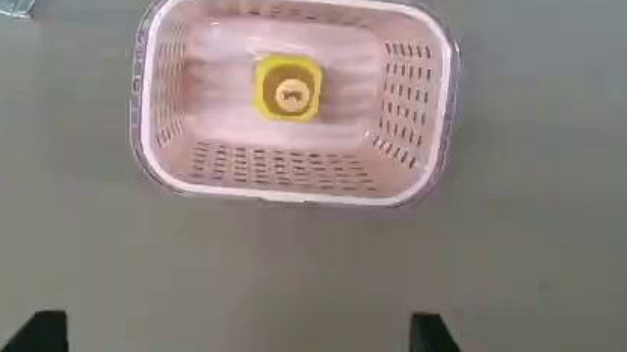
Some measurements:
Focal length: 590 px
Query: Compute the distance along the gripper's forward axis from the finger tips to the yellow drink seen at (x=289, y=88). Answer in mm. Leave out the unit.
Result: 346
Query: Identify whether the yellow drink seen at (x=289, y=88) is left or right of the gripper in the image.
Result: right
Query: Up-down offset from the TCP line to the yellow drink seen at (x=289, y=88), per the wrist camera, in mm?
Result: up by 44
